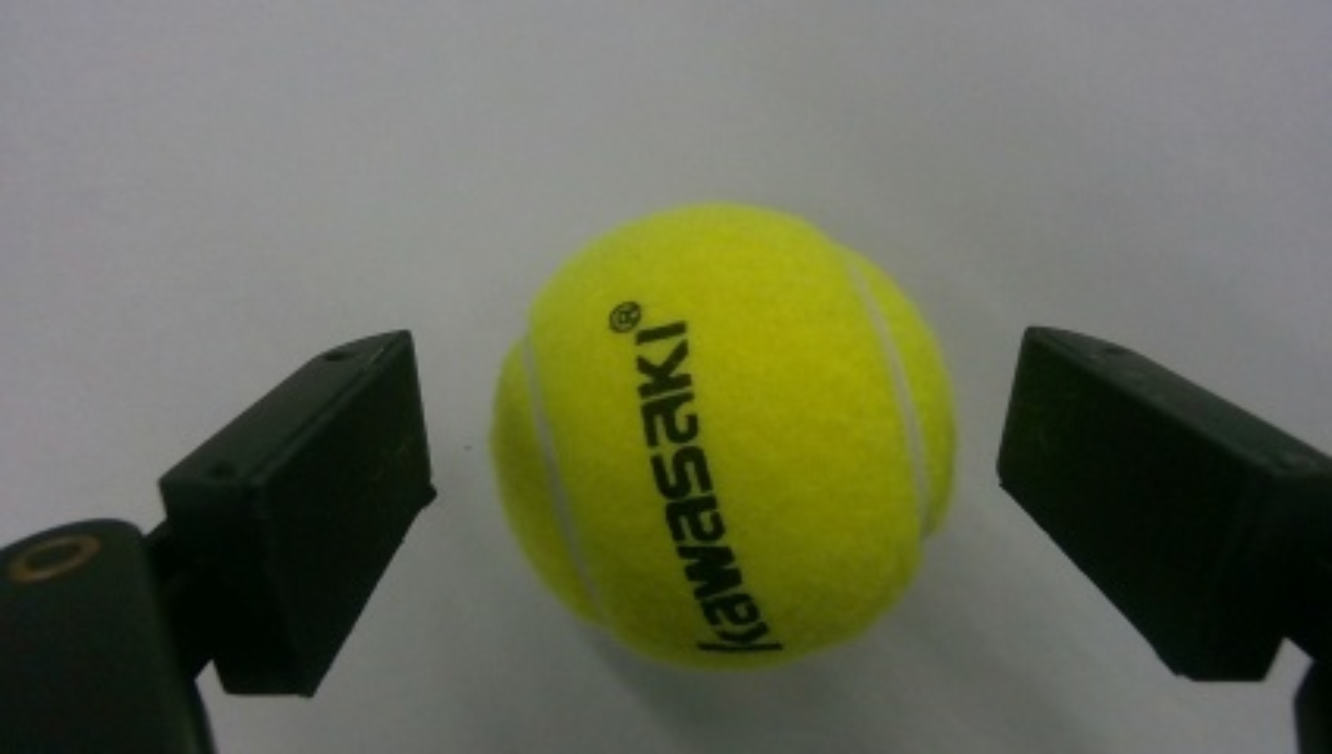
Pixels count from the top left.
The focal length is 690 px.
Planning a pinch grasp on the ball near (724, 431): how wide is it?
roughly 5.6 cm
Please tell me the depth of the ball near (724, 431) as seen from the camera.
roughly 7.5 cm
